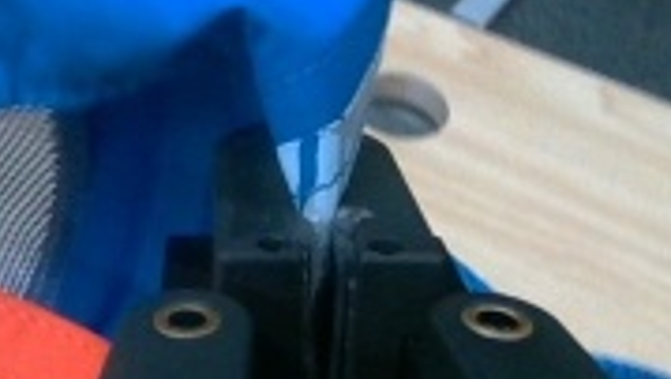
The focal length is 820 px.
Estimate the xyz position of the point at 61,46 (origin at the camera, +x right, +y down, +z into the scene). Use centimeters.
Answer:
(-3.3, -1.7, 9.4)

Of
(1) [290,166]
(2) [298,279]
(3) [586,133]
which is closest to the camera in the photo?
(2) [298,279]

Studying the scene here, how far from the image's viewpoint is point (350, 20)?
0.347 feet

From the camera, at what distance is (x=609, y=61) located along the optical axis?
4.952ft

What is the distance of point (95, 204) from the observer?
144 millimetres

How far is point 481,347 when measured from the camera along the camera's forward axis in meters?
0.070

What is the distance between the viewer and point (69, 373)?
0.090 meters

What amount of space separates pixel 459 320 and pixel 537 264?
296mm

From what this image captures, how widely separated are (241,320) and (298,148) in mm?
38

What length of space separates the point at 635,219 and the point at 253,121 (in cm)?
31.2

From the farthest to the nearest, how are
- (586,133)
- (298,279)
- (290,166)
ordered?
(586,133) > (290,166) > (298,279)

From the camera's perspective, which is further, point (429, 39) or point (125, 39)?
point (429, 39)

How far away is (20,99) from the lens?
100 millimetres

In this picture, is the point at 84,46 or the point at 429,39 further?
the point at 429,39

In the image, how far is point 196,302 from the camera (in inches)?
2.92

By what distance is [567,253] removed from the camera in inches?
14.47

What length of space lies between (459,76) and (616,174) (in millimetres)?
91

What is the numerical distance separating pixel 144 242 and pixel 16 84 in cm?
5.2

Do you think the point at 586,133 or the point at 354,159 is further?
the point at 586,133

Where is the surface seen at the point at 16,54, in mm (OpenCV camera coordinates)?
(-39, -17, 95)

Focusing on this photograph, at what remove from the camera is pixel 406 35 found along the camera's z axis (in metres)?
0.458

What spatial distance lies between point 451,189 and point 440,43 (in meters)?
0.109

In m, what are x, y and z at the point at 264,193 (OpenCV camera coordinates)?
(-0.008, 0.000, 0.092)
